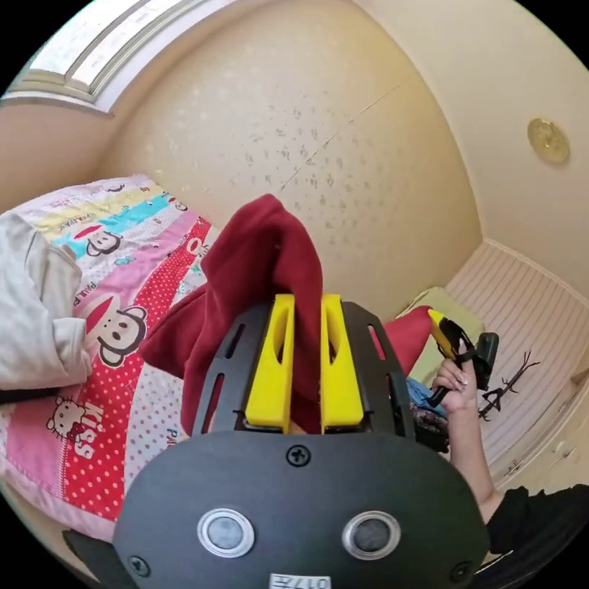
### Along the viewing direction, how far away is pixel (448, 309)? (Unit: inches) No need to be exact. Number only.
81

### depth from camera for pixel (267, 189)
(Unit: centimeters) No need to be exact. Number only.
138

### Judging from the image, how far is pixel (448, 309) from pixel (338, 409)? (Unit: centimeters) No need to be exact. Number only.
275

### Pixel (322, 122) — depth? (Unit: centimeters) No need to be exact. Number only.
113

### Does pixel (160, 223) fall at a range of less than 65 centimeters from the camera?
no

